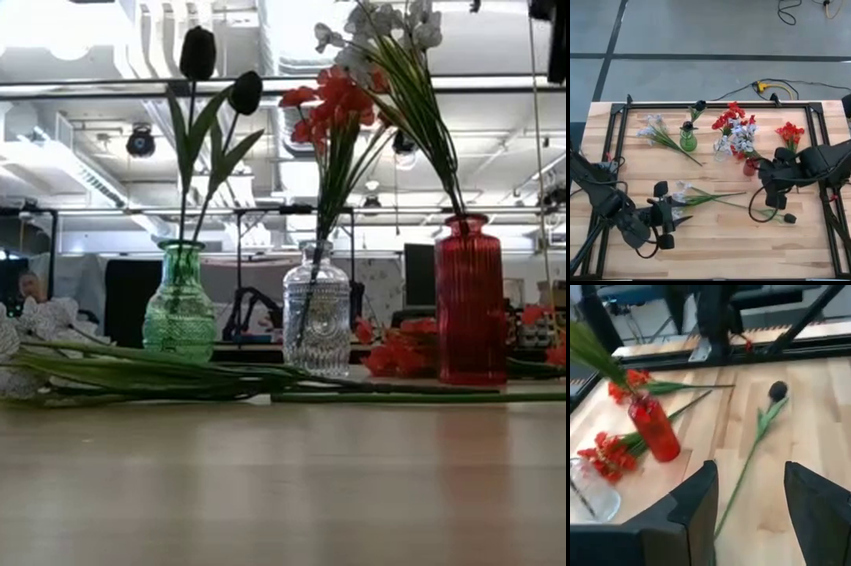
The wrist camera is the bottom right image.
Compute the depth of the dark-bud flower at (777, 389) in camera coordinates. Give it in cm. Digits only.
49.2
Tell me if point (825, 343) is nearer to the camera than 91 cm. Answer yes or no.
Yes.
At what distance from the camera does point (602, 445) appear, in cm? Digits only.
48.4
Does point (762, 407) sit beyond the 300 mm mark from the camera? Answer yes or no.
Yes.
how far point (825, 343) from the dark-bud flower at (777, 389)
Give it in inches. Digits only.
8.8
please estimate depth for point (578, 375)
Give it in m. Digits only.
2.929
